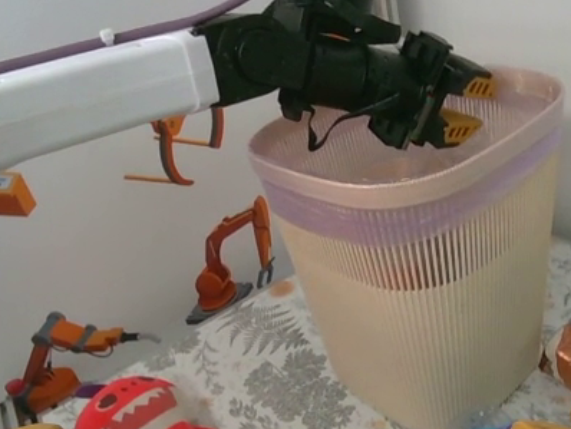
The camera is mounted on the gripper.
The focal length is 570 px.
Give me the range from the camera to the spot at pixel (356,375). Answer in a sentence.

The spot at pixel (356,375) sits about 59.8 cm away.

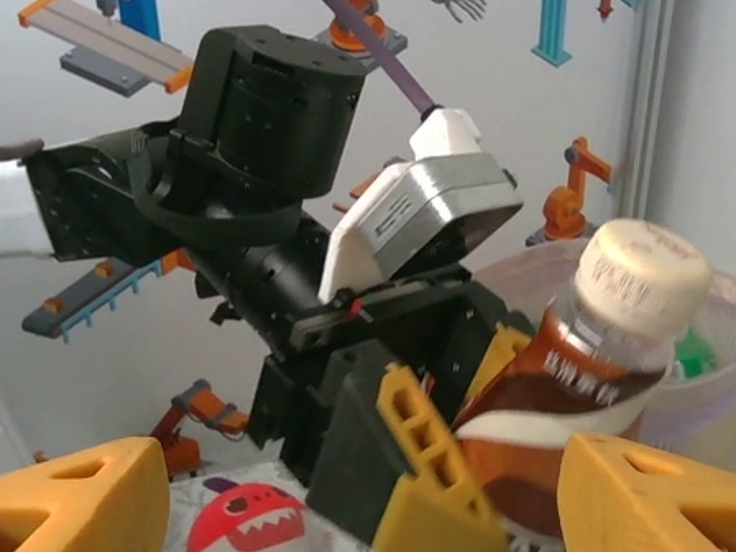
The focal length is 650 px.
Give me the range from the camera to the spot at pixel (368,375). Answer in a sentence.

The spot at pixel (368,375) sits about 21.3 cm away.

